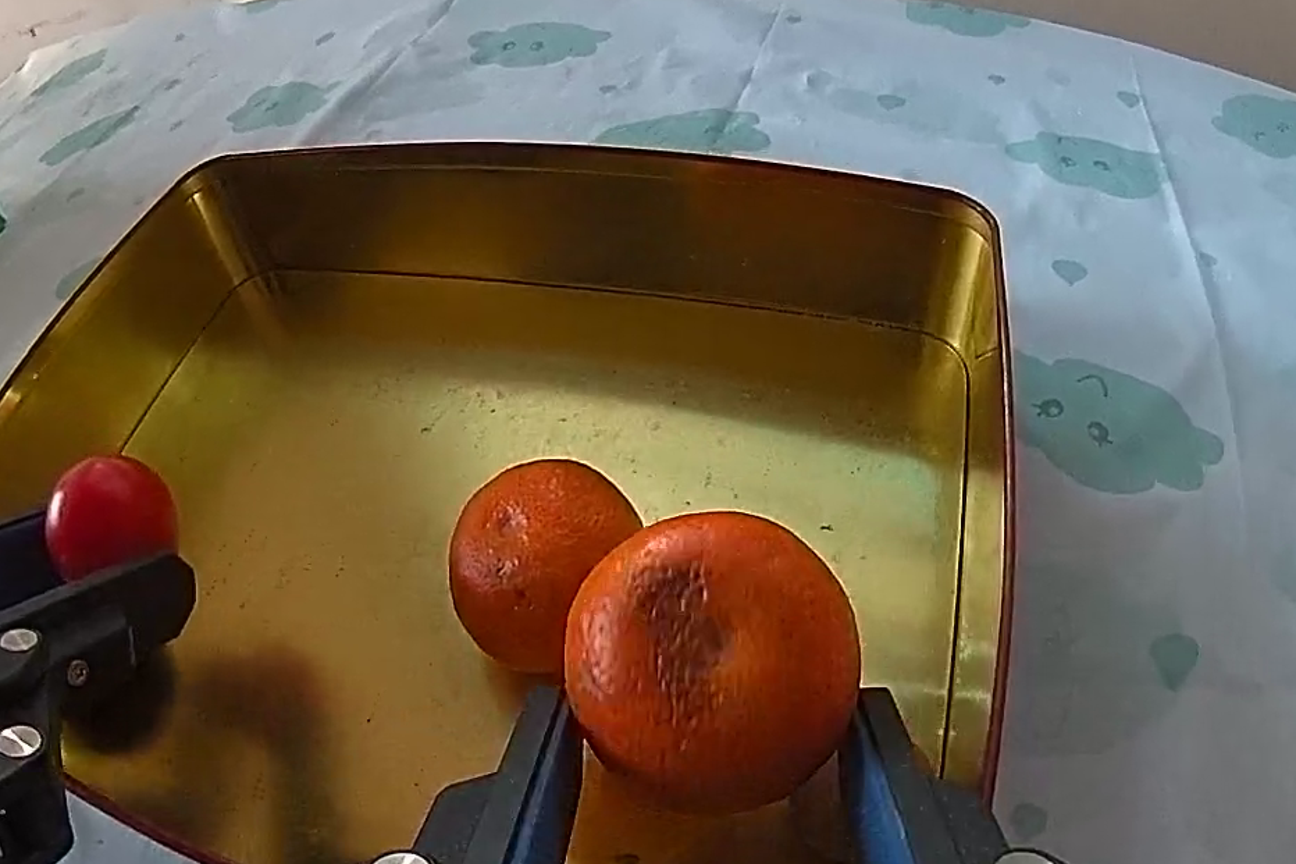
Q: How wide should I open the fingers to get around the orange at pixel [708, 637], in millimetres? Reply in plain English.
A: The physical width of the orange at pixel [708, 637] comes out to 38 millimetres.
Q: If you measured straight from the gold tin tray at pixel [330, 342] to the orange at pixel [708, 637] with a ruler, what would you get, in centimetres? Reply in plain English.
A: Taking depth into account, the gold tin tray at pixel [330, 342] and the orange at pixel [708, 637] are 18.6 centimetres apart.
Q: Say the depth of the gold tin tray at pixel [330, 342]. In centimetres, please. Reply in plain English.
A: The distance from the camera to the gold tin tray at pixel [330, 342] is 23.6 centimetres.
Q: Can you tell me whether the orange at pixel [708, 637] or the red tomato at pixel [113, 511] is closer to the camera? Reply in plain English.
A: When the orange at pixel [708, 637] and the red tomato at pixel [113, 511] are compared by distance to the camera, the closer is the orange.
